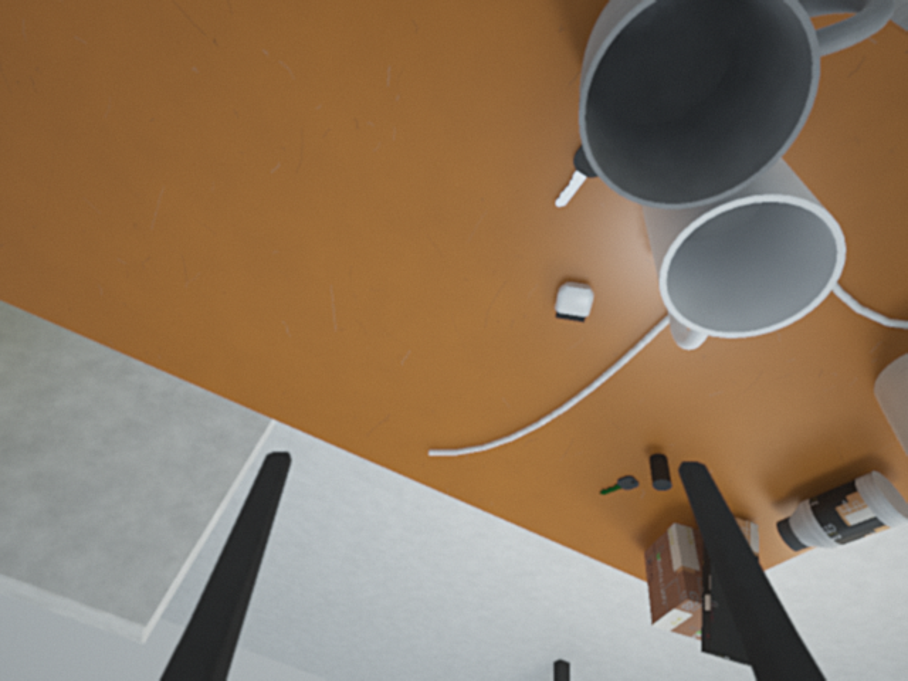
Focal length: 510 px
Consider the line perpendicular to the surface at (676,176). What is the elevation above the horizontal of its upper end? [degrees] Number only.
1
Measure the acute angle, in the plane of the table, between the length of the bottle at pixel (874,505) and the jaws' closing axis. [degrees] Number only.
59
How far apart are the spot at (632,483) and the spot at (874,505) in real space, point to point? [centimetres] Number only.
19.5
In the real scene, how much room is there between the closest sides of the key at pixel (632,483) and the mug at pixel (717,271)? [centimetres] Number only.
23.3
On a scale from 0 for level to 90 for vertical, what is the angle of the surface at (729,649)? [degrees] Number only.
68
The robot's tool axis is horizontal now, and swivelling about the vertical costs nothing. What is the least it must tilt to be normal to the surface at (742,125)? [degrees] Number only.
2
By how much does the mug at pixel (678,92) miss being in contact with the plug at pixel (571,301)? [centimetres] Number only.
11.7
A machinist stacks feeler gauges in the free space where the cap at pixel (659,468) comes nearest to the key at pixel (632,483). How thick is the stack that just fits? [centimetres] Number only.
2.8
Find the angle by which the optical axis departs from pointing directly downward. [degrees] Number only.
41
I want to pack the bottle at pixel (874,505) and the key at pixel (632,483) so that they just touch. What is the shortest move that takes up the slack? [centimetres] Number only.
13.1
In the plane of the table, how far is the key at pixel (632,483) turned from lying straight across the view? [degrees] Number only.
46
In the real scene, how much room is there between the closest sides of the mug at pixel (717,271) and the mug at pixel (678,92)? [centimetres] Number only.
0.5
